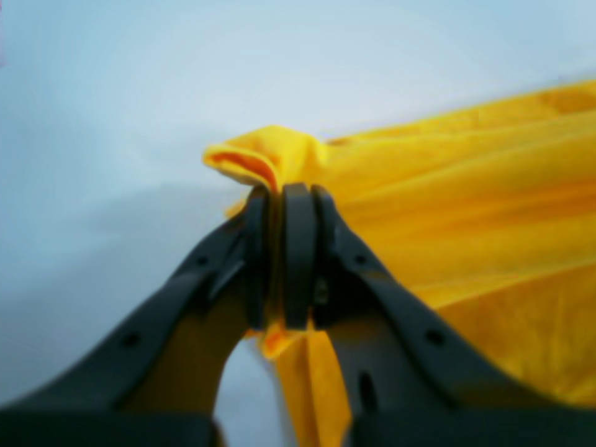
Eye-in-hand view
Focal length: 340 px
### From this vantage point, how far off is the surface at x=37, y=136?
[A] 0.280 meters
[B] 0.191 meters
[B]

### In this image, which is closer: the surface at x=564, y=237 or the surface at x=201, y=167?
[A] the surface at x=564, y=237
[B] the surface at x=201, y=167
[A]

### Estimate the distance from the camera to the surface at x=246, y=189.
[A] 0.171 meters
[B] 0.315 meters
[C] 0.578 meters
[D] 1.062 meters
[A]

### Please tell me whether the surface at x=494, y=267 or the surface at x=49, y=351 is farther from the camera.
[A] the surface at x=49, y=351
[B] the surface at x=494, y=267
[A]

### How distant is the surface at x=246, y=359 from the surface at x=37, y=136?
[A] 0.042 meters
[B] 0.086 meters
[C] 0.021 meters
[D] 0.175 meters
[D]

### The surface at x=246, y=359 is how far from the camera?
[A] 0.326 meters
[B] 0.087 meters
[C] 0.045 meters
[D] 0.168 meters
[D]

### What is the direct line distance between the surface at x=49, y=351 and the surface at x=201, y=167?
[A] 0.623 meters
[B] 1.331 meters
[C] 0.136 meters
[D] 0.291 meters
[C]

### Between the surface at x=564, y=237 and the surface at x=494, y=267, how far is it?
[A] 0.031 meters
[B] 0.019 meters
[A]

